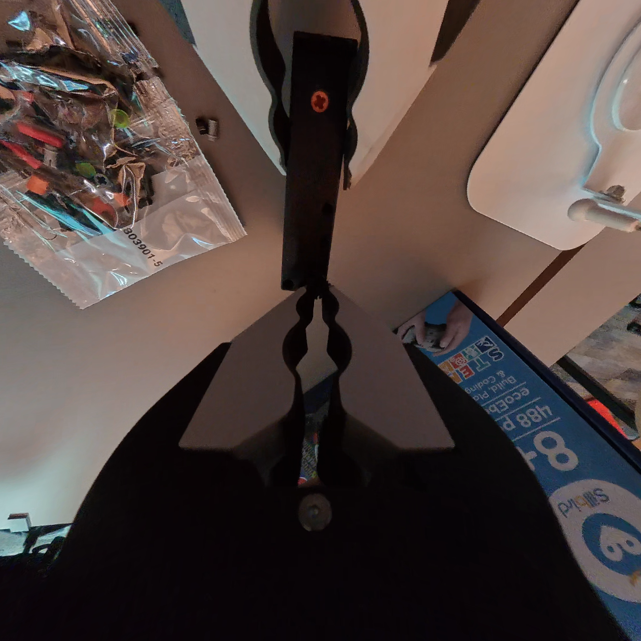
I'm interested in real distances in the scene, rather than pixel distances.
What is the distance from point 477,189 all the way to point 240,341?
21.6 centimetres

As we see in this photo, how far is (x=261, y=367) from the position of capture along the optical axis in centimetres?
8.5

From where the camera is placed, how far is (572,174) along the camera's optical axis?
0.737ft

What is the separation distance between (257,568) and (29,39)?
0.667ft

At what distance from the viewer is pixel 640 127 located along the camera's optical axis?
0.201 meters

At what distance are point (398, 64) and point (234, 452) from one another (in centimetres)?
11.5

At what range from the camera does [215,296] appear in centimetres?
22.9

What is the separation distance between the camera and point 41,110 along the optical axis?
0.130 metres

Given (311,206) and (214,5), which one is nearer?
(214,5)

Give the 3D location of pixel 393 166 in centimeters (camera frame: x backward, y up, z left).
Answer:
(-19.4, 10.6, -4.9)

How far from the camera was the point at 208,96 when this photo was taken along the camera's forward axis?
14.9 centimetres

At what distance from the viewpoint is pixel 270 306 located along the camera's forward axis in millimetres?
247

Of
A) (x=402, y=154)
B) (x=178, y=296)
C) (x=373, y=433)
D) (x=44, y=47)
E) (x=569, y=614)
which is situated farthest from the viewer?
(x=178, y=296)

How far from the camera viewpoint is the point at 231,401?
7.4 centimetres

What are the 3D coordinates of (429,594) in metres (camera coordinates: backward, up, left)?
(-0.042, -0.039, -0.015)

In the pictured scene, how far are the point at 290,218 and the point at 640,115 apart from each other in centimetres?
25.9

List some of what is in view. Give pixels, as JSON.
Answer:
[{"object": "small dark peg", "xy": [317, 286]}]

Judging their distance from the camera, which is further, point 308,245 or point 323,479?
point 323,479
